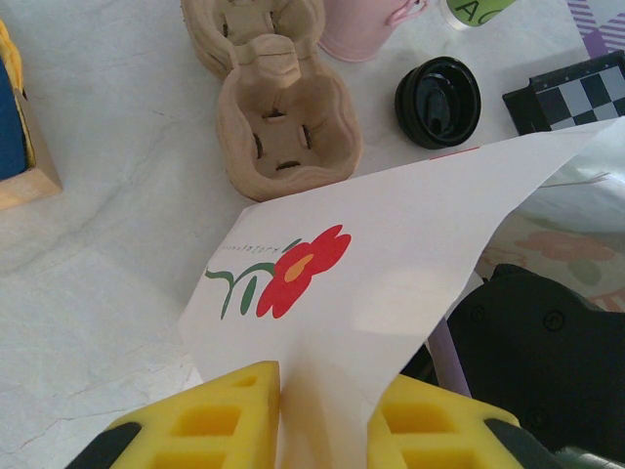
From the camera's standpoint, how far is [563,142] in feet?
0.277

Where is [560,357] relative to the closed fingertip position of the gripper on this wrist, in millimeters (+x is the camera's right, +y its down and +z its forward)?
(70, -1, 13)

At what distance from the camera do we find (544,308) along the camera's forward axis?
11.5 centimetres

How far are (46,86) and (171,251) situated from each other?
17.2 cm

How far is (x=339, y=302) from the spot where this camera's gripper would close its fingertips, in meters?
0.020

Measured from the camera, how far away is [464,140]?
0.402 metres

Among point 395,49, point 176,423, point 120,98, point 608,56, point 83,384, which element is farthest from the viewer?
point 608,56

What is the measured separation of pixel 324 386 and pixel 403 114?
360mm

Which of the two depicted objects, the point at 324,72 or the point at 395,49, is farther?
the point at 395,49

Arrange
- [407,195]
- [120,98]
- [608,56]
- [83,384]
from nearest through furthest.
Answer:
[407,195] → [83,384] → [120,98] → [608,56]

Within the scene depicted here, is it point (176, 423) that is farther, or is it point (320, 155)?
point (320, 155)

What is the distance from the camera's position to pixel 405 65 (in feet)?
1.434

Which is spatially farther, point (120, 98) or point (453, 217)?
point (120, 98)

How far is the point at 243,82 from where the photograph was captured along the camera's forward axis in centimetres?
28.6

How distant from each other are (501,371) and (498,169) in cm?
6.7

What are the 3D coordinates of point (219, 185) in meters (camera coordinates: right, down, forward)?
(-0.080, -0.046, 0.349)

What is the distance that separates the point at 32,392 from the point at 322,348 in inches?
11.67

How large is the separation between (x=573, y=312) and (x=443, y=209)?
5.3 centimetres

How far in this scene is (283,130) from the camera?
32.8 cm

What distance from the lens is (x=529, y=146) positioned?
0.294ft

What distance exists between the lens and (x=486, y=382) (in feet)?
0.399

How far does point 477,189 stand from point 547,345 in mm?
55

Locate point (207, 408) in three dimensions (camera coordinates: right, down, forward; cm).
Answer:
(-1.8, 3.2, 7.0)

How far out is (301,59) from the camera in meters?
0.304

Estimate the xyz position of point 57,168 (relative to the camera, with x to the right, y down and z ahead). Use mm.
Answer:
(-204, -55, 310)

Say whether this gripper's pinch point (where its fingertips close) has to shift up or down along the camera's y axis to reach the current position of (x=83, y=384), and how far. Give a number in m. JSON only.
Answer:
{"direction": "down", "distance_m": 0.079}

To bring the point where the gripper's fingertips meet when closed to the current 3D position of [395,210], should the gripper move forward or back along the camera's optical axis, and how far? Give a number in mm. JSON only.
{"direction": "forward", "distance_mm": 17}
